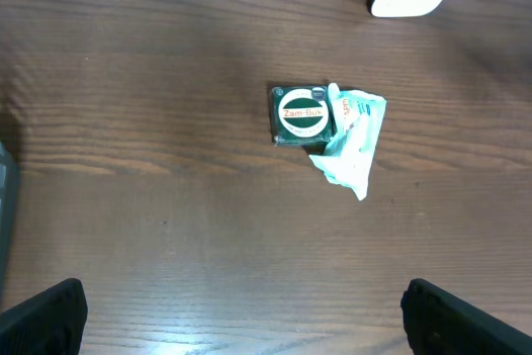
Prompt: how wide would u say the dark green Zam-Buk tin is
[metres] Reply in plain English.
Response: Somewhere near 0.065 m.

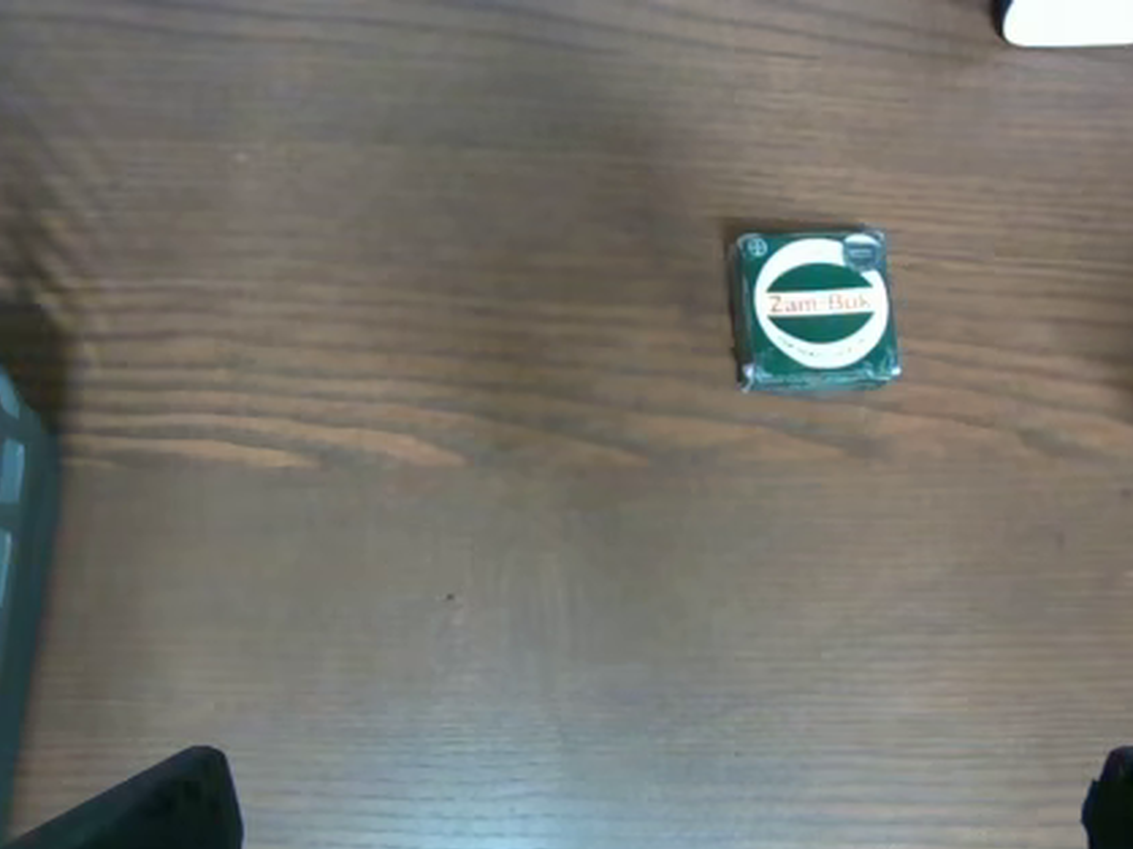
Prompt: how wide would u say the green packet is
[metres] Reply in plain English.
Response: Somewhere near 0.064 m.

